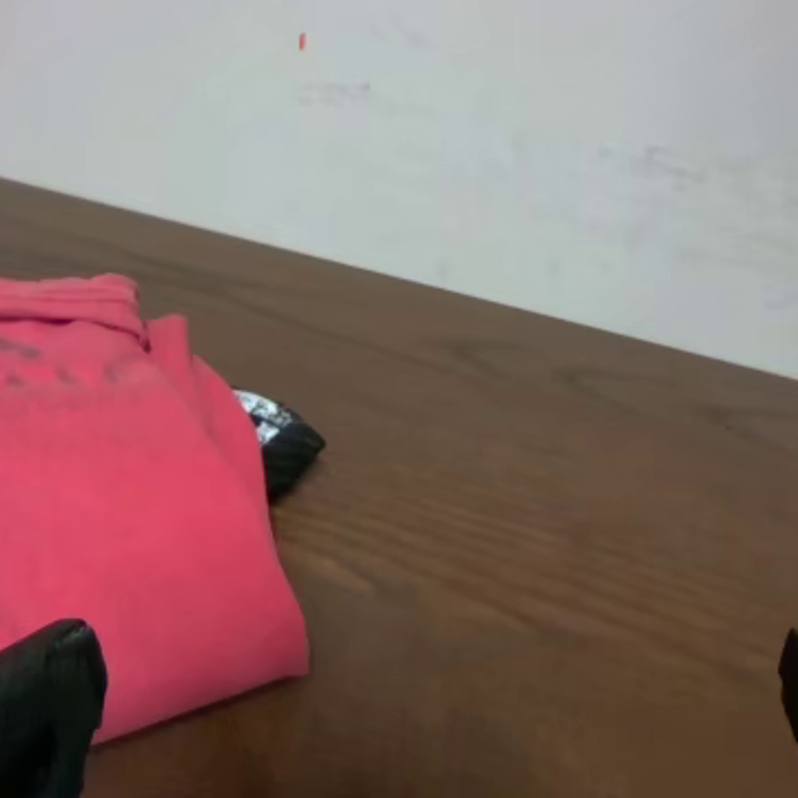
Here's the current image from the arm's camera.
fingertips to the cloth at (1, 475) along approach axis (inches) ... 5.5
left or right the cloth at (1, 475) ... left
